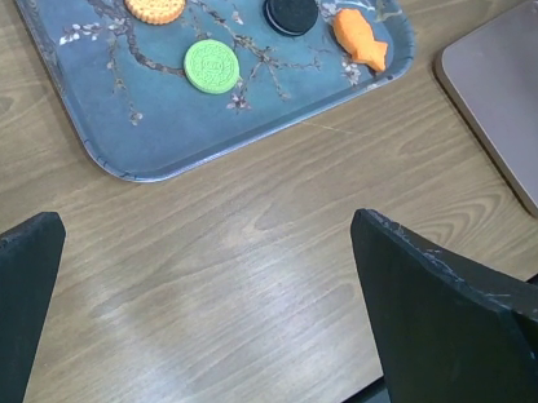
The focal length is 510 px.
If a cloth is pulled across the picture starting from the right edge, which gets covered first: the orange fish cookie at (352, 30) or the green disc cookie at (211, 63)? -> The orange fish cookie.
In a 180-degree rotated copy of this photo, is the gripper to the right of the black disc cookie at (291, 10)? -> Yes.
